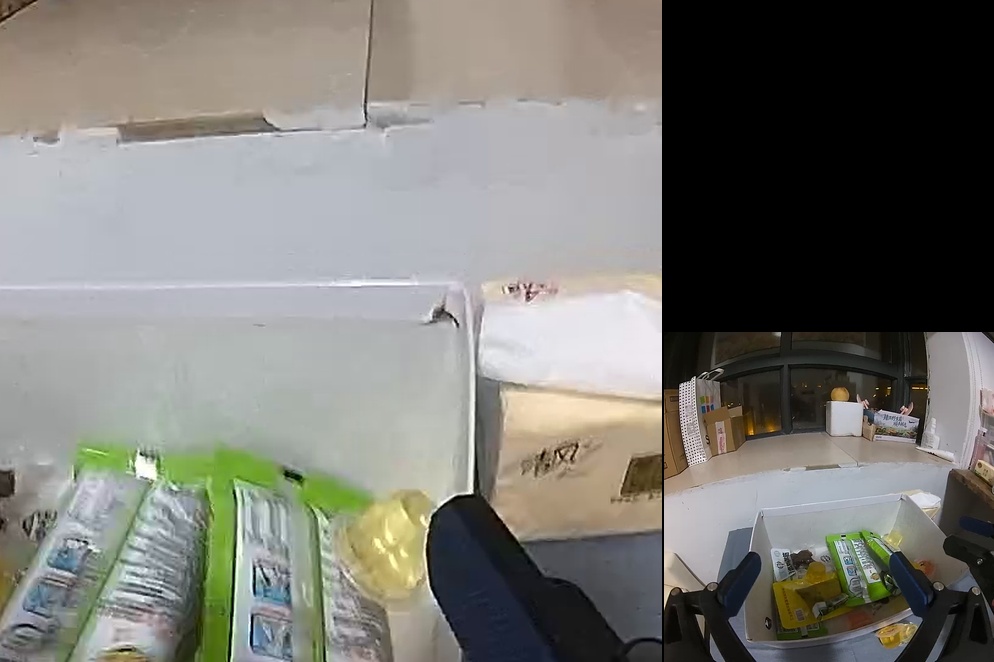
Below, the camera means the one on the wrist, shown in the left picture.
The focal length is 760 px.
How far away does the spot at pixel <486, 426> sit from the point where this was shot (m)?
Somewhere near 0.294 meters.
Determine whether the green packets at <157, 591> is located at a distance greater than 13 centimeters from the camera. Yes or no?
yes
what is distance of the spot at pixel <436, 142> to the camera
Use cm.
39.2 centimeters.
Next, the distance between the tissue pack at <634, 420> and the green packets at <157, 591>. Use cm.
That's roughly 18.7 centimeters.
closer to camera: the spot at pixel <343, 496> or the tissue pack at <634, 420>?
The tissue pack at <634, 420> is closer.
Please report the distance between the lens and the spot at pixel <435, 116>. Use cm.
Its depth is about 38.5 centimeters.
